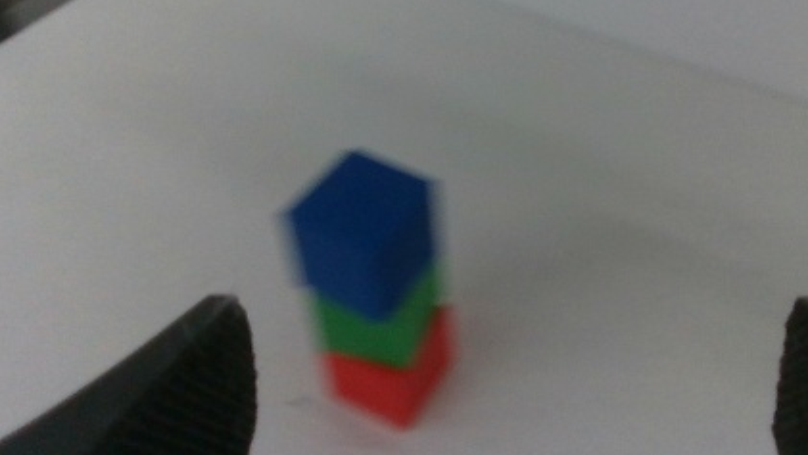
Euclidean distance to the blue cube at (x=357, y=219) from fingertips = 0.259 m.
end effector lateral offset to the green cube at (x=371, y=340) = 0.056 m to the left.
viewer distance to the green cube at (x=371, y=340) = 0.422 m.
